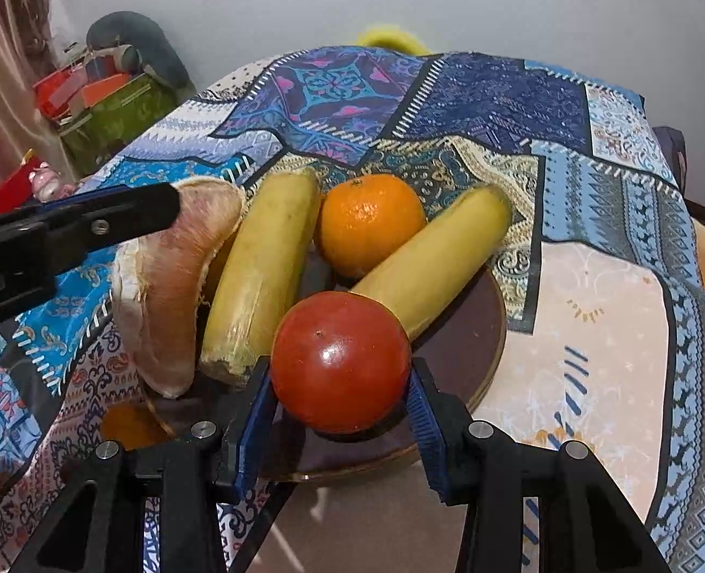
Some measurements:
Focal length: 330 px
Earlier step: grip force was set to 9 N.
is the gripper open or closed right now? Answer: Closed around the tomato
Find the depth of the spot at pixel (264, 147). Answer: about 27.9 centimetres
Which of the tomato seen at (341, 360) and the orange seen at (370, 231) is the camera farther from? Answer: the orange
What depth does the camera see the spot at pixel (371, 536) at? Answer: about 10.3 centimetres
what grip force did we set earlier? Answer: 9 N
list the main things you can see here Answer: A red tomato, two yellow banana-like pieces, an orange, a peeled citrus segment, a dark plate, a patchwork cloth and black gripper parts.
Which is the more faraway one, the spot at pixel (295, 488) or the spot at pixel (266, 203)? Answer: the spot at pixel (266, 203)
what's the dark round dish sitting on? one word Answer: Cloth
